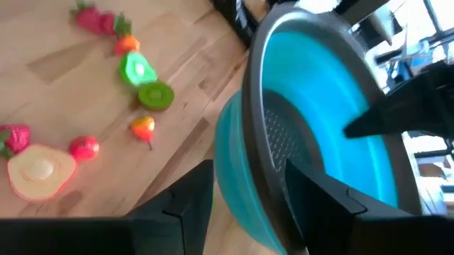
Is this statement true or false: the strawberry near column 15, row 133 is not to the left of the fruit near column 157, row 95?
false
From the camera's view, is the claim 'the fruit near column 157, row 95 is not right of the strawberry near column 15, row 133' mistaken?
yes
